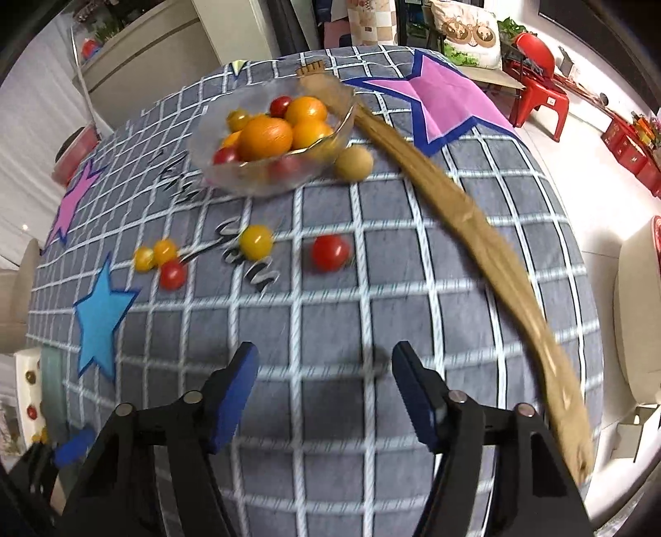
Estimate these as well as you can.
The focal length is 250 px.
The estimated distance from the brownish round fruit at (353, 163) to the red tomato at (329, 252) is 65 mm.
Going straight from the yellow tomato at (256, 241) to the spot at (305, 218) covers 38 mm.
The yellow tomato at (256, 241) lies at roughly 146 mm from the camera.
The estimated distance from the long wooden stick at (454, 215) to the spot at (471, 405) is 117 mm.
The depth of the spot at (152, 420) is 61 mm.
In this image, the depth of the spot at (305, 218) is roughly 165 mm.
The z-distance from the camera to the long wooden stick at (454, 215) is 142 mm.
